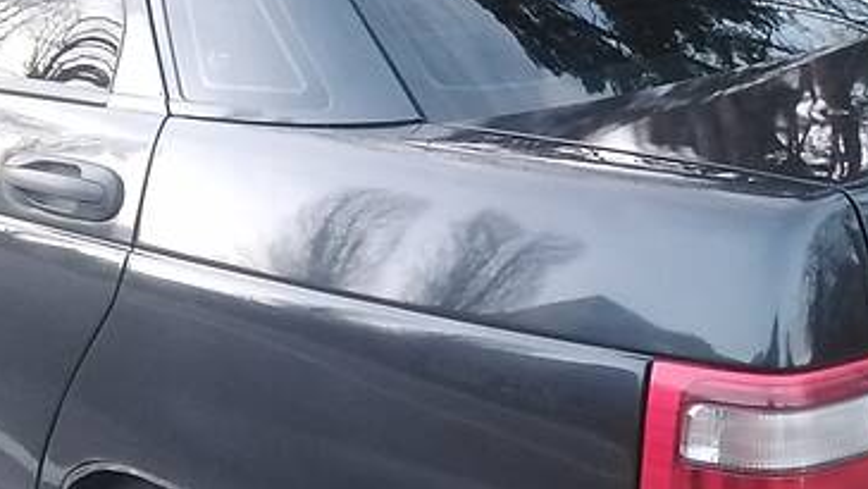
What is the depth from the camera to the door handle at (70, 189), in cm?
175.0
